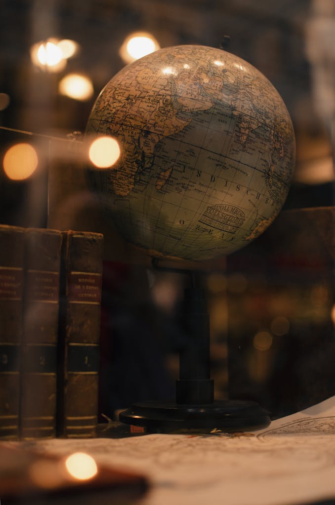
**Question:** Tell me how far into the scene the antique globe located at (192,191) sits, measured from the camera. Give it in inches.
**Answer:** The camera is 31.8 inches from the antique globe located at (192,191).

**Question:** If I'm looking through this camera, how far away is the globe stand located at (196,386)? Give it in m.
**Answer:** About 0.837 metres.

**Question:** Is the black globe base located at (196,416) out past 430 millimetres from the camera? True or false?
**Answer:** true

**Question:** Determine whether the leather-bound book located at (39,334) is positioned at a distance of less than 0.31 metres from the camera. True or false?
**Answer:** false

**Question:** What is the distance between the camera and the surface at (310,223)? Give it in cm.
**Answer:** Roughly 101.0 centimetres.

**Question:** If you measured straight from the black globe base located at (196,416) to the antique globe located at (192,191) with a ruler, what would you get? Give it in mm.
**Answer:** Somewhere around 216 millimetres.

